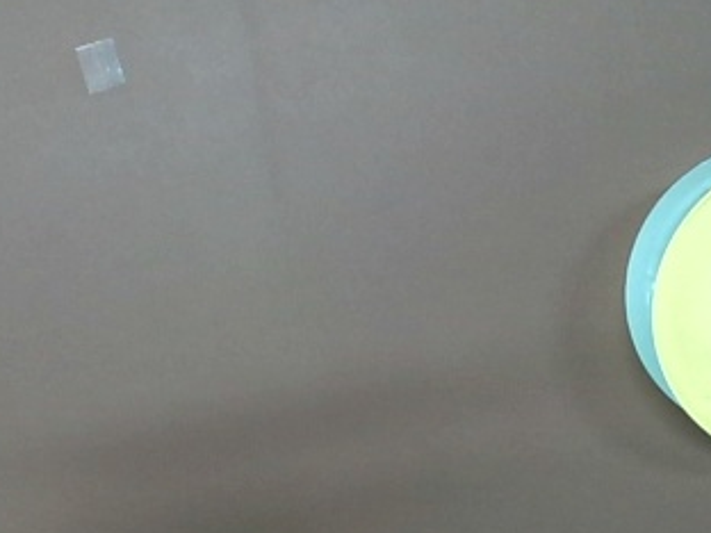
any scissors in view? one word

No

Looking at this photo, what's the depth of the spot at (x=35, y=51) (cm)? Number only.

52.2

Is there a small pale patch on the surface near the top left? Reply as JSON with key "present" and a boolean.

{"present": true}

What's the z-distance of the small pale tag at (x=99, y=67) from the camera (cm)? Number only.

52.7

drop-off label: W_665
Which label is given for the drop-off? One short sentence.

The drop-off label is W_665.

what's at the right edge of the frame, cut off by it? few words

round light blue and yellow-green dishes, overlapping

